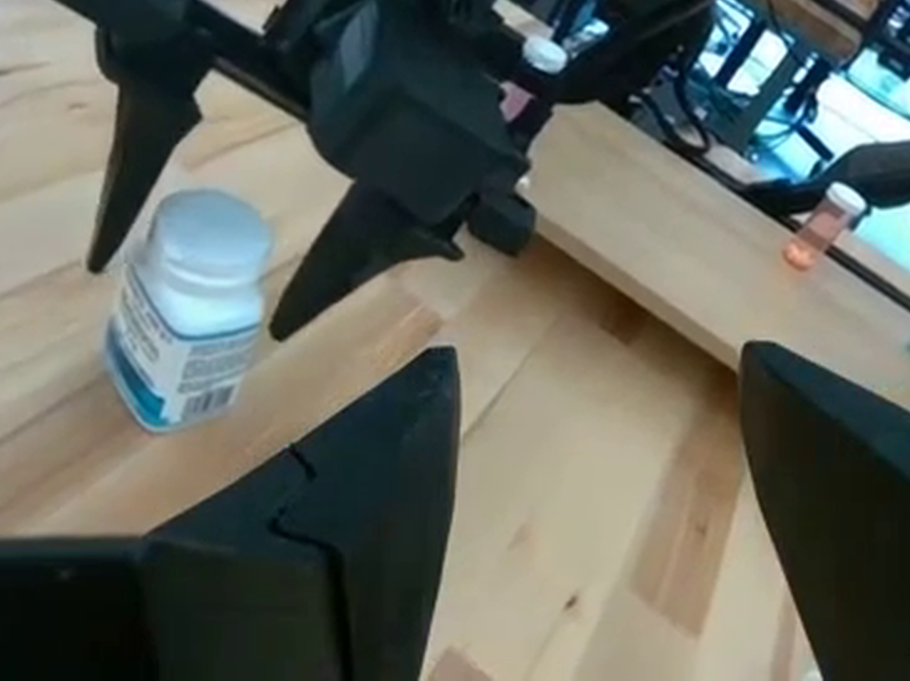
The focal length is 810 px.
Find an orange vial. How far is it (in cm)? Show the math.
Pixel: (841, 210)
Edge pixels: (787, 262), (854, 192)
Apparent size = sqrt((854 - 787)^2 + (262 - 192)^2) = 97 px
Physical size: about 6.5 cm
Depth = focal length * physical size / apparent size = 810 * 6.5 / 97 = 54.3 cm
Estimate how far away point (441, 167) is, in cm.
22.1
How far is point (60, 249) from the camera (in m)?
0.342
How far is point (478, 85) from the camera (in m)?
0.240
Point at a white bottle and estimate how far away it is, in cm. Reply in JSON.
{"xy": [187, 309], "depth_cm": 26.9}
